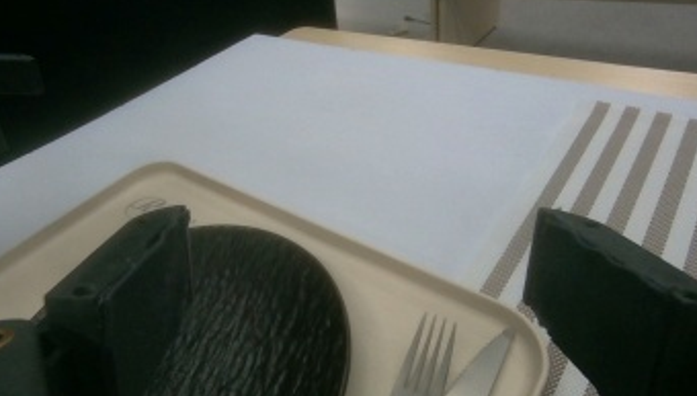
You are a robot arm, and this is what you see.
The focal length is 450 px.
Question: Say how far the surface at (214, 286) is from the surface at (142, 23). I need it in inches. Digits only.
Answer: 43.4

Question: Locate a fork with one point. (Use "N/A" if it's out of view.)
Answer: (419, 372)

Question: how far is the surface at (339, 189) from the knife at (464, 390) in real life
I need it in inches. Digits only. (Use "N/A" if it's out of view.)
Answer: 7.5

